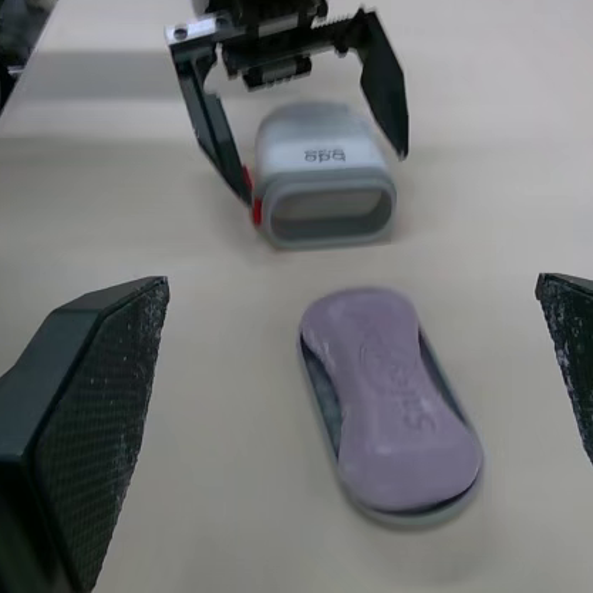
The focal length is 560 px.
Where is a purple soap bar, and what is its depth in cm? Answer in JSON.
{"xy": [408, 457], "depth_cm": 18.3}
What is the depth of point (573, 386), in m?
0.09
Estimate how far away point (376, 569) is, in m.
0.18
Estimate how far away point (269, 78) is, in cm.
28.1
